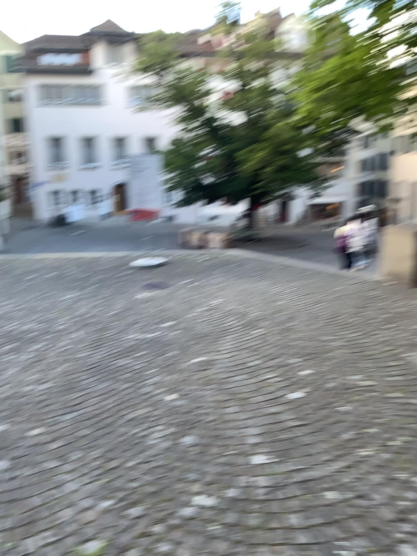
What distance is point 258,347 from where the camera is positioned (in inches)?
167

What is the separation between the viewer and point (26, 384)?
3.51 meters

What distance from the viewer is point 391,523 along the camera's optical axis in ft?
6.06

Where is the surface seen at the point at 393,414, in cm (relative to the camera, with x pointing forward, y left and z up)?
(282, -114, -88)

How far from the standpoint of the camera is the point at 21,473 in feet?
7.51

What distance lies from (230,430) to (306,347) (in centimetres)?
172

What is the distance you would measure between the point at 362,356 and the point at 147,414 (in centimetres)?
199

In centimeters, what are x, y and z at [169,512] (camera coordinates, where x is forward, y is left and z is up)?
(193, 16, -101)

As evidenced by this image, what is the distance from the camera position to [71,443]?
102 inches

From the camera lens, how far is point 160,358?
158 inches

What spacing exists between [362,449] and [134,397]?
1538mm

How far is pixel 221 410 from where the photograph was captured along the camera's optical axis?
9.67 ft

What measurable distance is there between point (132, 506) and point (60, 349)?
2.62 meters

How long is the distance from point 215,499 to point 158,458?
46 centimetres

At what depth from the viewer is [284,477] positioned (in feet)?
7.14

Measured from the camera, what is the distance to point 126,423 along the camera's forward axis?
110 inches

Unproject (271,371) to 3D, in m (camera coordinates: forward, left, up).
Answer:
(3.63, -0.50, -0.78)
